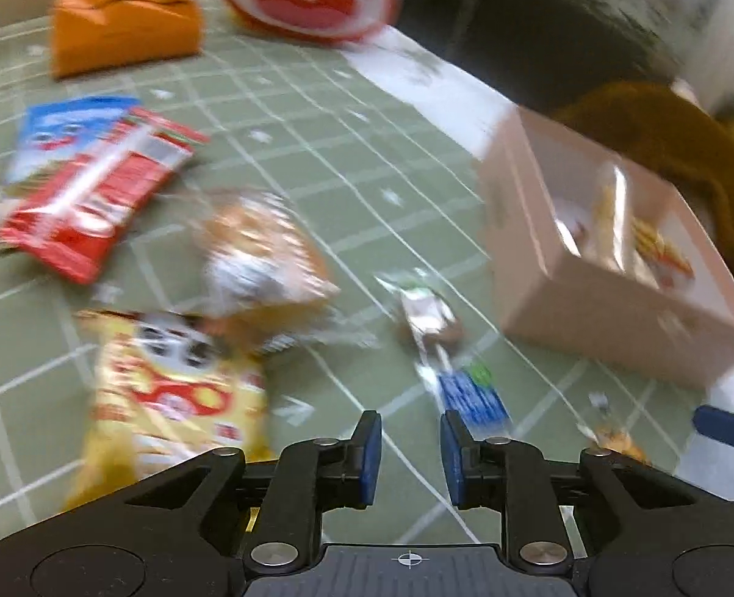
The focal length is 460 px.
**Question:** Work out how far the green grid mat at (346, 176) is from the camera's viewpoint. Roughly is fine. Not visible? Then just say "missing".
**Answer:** 32 cm

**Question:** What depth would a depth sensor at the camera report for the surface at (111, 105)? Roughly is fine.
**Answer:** 28 cm

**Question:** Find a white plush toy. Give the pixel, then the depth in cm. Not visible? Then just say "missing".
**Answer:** missing

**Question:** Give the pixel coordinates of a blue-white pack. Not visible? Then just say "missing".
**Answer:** (456, 365)

